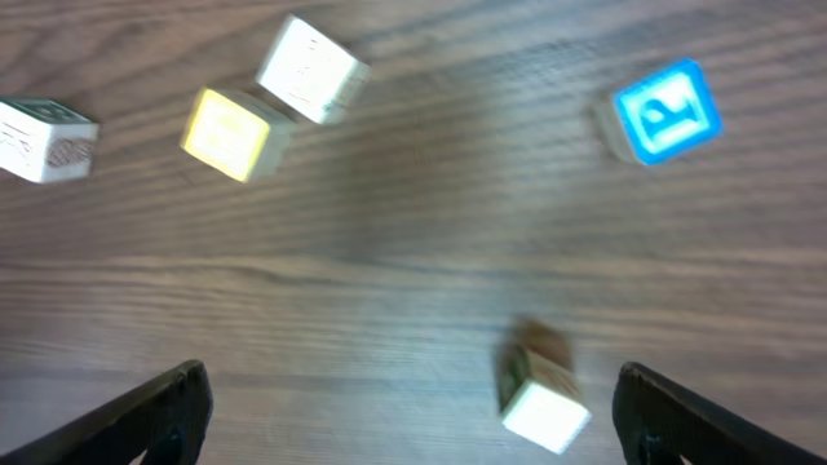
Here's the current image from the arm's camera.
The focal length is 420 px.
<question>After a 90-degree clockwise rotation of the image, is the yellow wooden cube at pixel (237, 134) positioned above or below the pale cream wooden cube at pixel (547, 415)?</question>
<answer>Above</answer>
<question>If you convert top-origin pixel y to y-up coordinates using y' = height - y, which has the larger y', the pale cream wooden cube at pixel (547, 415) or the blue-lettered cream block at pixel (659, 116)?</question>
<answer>The blue-lettered cream block</answer>
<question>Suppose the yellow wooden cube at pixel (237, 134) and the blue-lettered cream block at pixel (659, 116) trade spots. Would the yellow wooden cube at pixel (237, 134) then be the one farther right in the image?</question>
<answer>Yes</answer>
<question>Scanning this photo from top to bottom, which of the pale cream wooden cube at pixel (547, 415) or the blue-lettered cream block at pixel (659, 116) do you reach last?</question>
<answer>The pale cream wooden cube</answer>
